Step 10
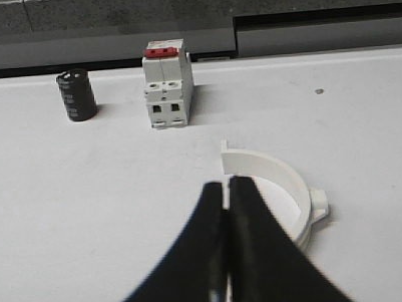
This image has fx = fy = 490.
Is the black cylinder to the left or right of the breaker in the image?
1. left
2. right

1

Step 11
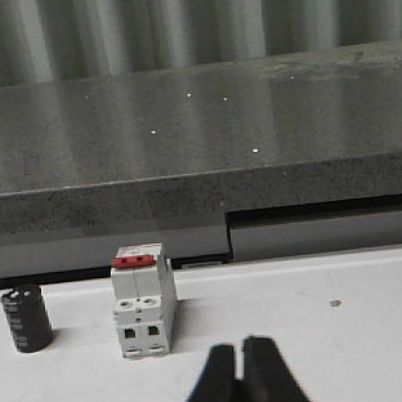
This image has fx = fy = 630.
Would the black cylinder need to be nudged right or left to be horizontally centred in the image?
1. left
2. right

2

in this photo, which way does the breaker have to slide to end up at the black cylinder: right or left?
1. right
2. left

2

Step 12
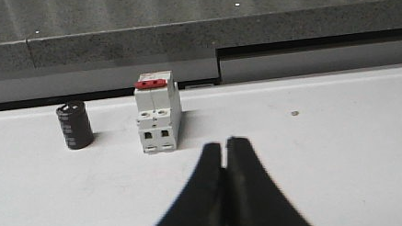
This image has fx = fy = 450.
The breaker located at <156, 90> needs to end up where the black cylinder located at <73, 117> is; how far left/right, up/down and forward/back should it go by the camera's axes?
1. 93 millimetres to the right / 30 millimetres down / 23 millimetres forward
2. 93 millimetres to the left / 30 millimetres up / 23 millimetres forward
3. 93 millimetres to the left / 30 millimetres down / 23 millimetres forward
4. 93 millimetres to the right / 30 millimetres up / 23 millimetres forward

3

